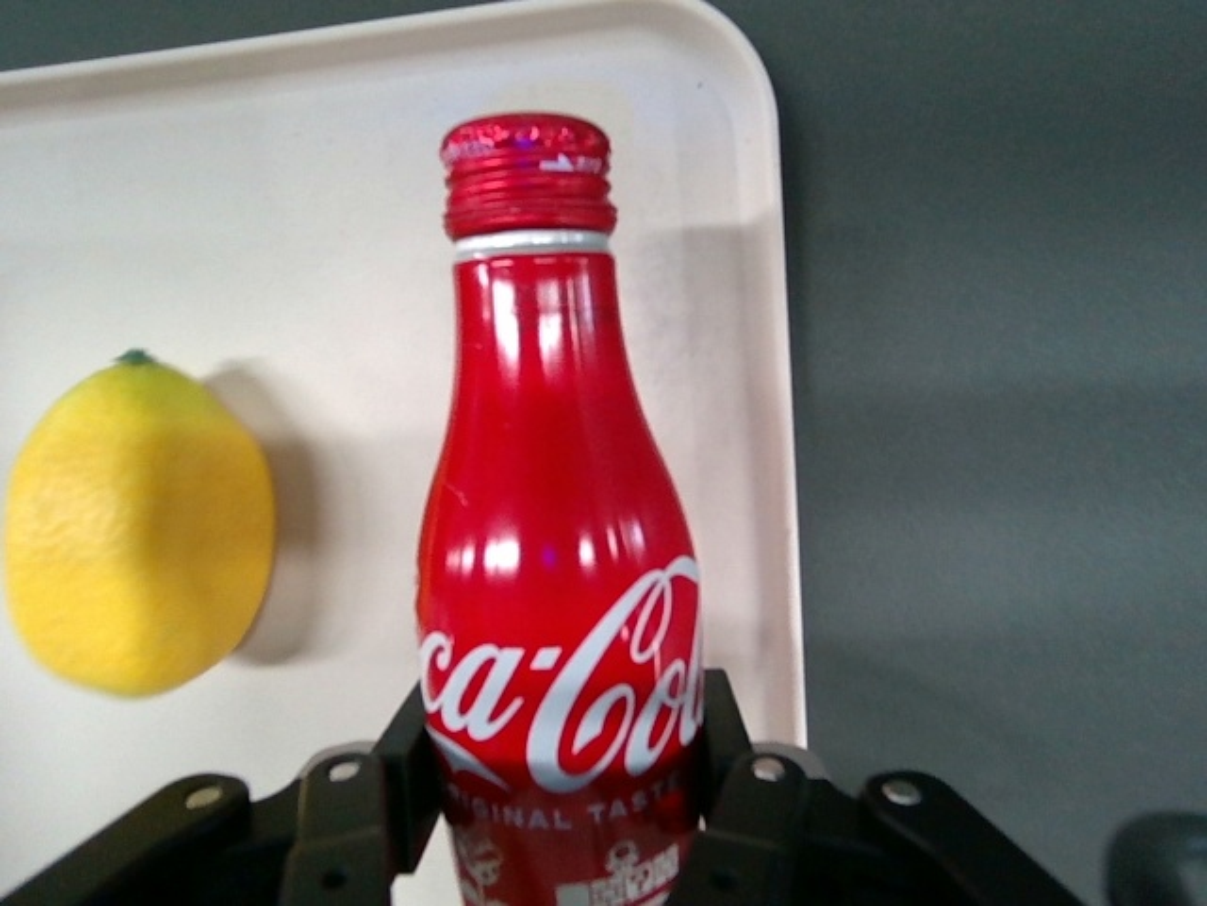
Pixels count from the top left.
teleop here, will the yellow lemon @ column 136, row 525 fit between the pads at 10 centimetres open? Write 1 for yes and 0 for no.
1
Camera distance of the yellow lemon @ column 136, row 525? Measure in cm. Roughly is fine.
16 centimetres
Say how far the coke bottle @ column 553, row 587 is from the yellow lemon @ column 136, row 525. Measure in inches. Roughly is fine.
5 inches
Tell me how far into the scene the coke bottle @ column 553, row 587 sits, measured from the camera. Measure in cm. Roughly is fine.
10 centimetres
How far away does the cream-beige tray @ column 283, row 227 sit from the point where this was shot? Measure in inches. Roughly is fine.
8 inches
